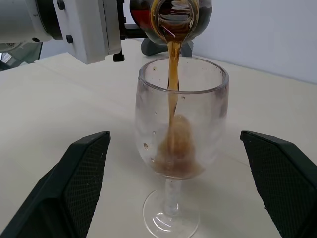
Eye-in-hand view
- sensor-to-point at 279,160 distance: 0.072 m
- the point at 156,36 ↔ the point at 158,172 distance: 0.103 m
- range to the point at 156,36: 0.129 m
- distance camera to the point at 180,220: 0.215 m
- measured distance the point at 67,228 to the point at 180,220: 0.181 m
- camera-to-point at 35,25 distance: 0.155 m
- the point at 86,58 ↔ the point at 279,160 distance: 0.121 m
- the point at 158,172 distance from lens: 0.158 m
